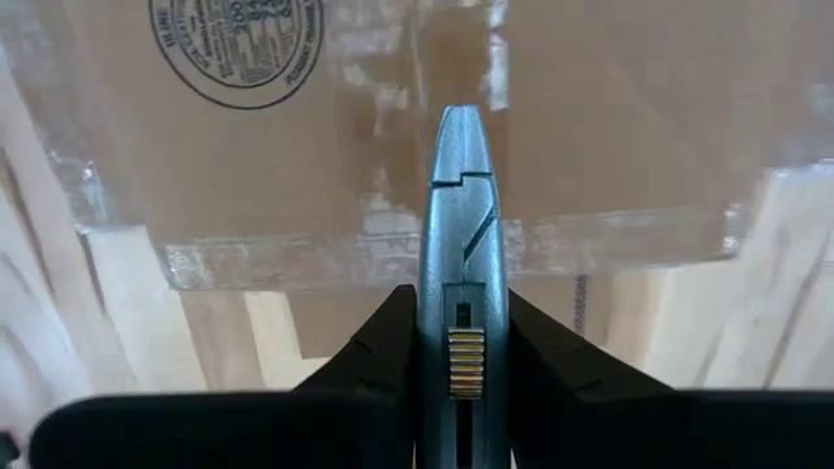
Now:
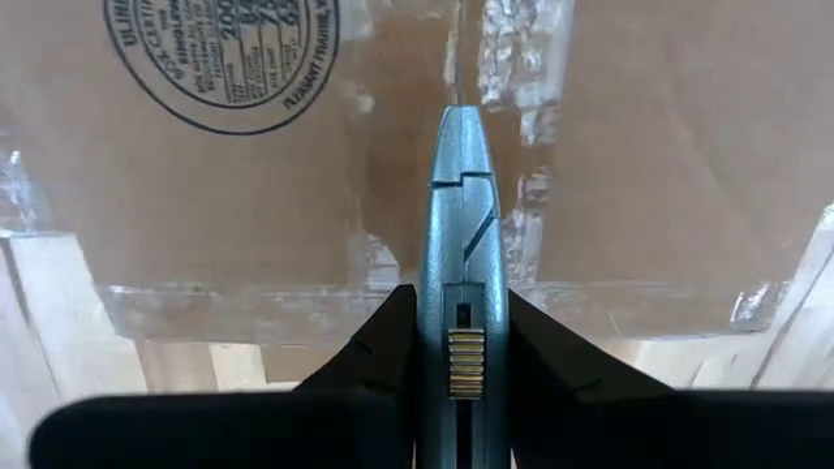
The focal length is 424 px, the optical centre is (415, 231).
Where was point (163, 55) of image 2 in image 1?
[194, 51]
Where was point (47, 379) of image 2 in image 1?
[120, 360]
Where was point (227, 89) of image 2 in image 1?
[242, 73]
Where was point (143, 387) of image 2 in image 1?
[198, 366]
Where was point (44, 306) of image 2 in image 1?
[116, 294]
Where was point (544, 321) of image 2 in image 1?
on the gripper
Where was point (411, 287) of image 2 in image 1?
on the gripper
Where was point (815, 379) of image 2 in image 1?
out of view
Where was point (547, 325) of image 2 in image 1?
on the gripper
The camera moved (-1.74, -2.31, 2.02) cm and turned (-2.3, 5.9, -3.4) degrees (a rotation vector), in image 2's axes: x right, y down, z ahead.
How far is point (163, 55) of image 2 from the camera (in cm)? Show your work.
Match in image 1: (194, 51)
Lens distortion: small
With the camera's turn undone = (194, 51) rotated by (2.3, -5.9, 3.4) degrees = (143, 3)
Parallax in y = 3 - 55 = -52 px
Pixels from centre = 3 - 231 = -228 px
Depth = (focal length * move down - pixels from centre * move ahead) / parallax = (424 * (-2.31) - (-228) * 2.02) / (-52) = (-979.44 - (-460.56)) / (-52) = -518.88 / (-52) = 10.0 cm
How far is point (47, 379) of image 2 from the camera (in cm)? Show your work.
Match in image 1: (120, 360)
Lens distortion: small
With the camera's turn undone = (120, 360) rotated by (2.3, -5.9, 3.4) degrees = (46, 331)
Parallax in y = 331 - 379 = -48 px
Pixels from centre = 331 - 231 = 100 px
Depth = (focal length * move down - pixels from centre * move ahead) / parallax = (424 * (-2.31) - 100 * 2.02) / (-48) = (-979.44 - 202) / (-48) = -1181.44 / (-48) = 24.6 cm
